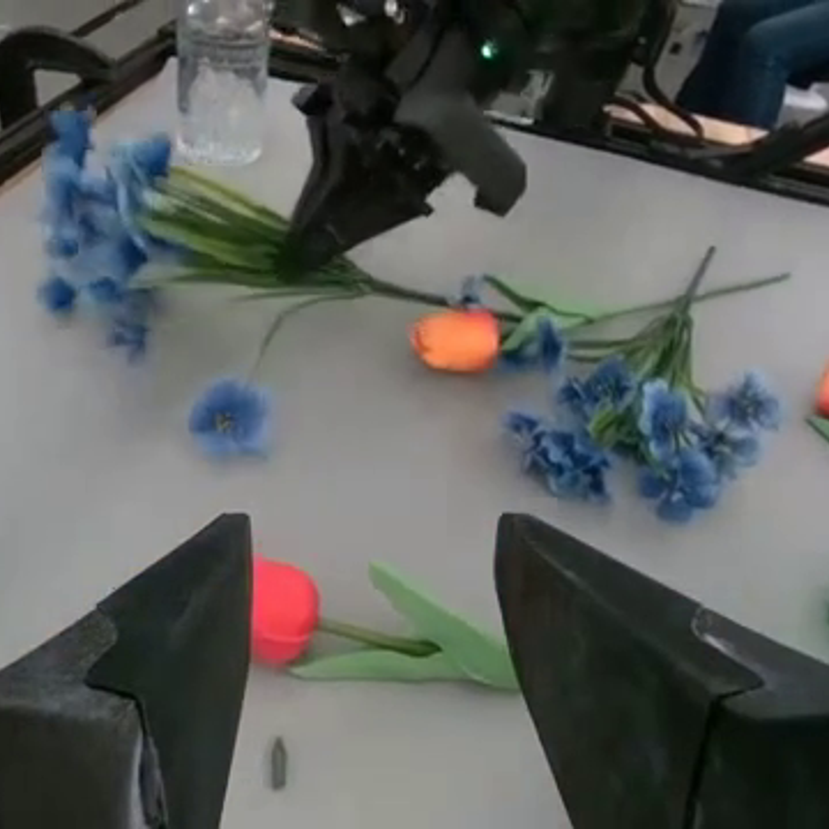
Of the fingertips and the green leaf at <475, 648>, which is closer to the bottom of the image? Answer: the green leaf at <475, 648>
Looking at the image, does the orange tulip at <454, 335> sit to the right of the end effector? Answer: yes
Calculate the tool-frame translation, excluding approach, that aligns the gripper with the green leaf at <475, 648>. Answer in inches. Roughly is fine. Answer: right 2 inches, down 4 inches
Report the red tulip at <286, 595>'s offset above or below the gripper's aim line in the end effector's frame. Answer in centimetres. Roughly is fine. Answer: down 9 centimetres
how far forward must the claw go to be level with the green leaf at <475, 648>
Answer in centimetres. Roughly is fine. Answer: 13 centimetres
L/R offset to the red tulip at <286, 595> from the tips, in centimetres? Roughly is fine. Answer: left 2 centimetres
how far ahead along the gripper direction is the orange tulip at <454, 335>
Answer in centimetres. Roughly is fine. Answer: 28 centimetres
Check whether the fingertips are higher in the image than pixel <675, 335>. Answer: no
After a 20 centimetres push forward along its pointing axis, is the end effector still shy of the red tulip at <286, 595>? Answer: no
